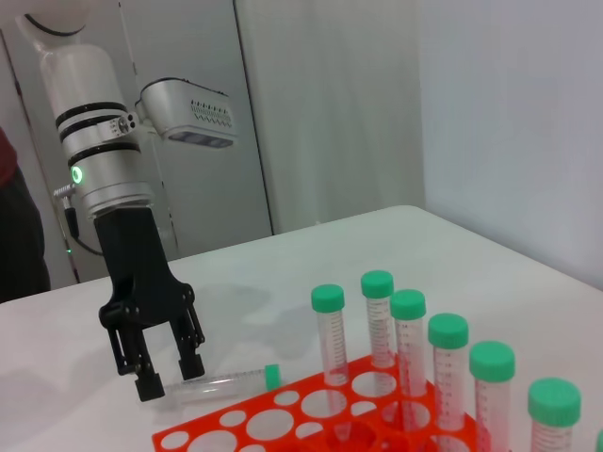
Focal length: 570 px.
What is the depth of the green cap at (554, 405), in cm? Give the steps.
Real size: about 2.0 cm
Opposite edges: (554, 379), (554, 427)
Size in pixels = 427 - 379 = 48 px
Depth = focal length * real size / size in pixels = 570 * 2.0 / 48 = 23.8 cm
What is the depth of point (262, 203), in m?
2.119
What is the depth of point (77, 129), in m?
0.433
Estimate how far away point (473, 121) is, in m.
0.700
